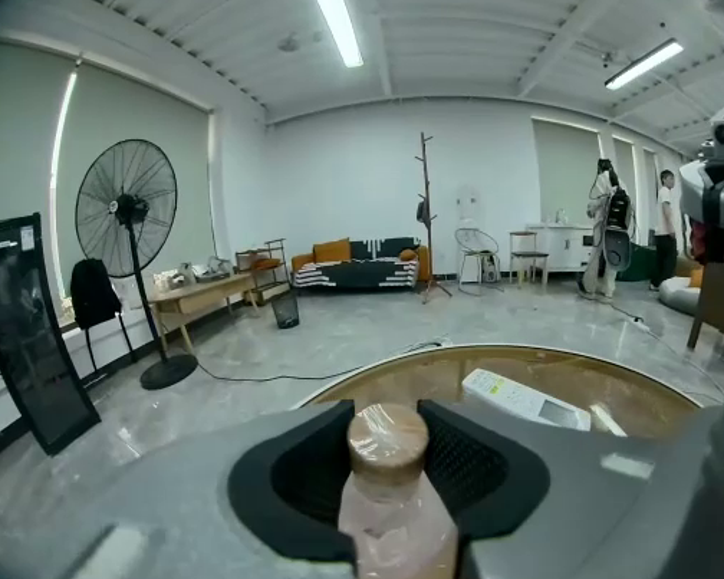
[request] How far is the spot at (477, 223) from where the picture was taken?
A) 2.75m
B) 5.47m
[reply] A
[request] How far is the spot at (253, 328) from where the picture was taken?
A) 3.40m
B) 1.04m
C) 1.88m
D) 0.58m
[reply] C
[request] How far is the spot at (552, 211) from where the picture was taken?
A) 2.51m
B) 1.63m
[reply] A
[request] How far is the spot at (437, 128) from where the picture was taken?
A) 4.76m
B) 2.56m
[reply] B
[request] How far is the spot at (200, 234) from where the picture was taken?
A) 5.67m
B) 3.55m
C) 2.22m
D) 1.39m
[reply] C
